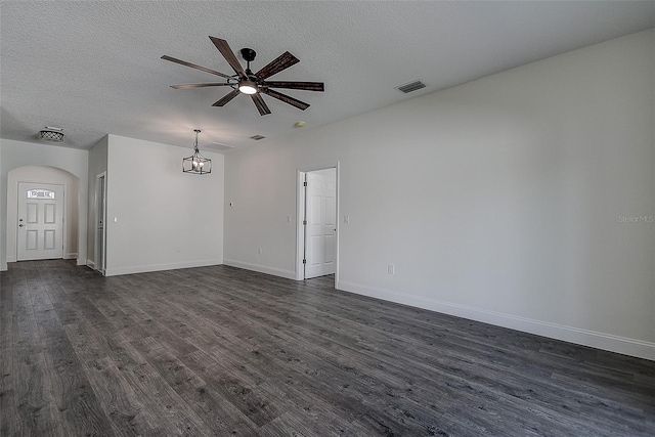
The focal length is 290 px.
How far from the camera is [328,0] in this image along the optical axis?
7.38 feet

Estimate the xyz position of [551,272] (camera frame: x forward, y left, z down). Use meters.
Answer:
(3.02, -2.34, 0.57)

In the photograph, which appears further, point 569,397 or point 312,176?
point 312,176

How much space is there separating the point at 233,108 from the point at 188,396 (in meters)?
3.79

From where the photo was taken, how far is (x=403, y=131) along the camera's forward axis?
167 inches

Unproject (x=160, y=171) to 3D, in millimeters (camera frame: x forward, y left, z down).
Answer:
(6633, 3842, -1081)

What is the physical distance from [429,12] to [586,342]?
3397 mm

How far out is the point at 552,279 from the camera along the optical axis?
3.02 meters

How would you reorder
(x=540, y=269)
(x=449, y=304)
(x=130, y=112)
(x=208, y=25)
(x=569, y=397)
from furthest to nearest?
(x=130, y=112) > (x=449, y=304) > (x=540, y=269) > (x=208, y=25) > (x=569, y=397)

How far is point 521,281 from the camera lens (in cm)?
321

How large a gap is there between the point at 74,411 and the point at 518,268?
13.3 feet

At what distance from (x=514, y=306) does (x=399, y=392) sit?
6.52 feet

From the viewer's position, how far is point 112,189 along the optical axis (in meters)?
5.97

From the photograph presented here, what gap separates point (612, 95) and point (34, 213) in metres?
12.1

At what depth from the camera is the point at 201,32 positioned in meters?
2.62

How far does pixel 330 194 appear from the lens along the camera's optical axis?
20.8 feet

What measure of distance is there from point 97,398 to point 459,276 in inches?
145

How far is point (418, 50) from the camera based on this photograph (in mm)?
2896

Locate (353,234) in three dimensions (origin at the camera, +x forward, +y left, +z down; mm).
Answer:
(4848, -438, 275)

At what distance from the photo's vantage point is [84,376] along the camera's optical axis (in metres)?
2.26

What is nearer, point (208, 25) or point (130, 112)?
point (208, 25)

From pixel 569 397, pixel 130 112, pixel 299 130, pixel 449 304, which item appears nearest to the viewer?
pixel 569 397
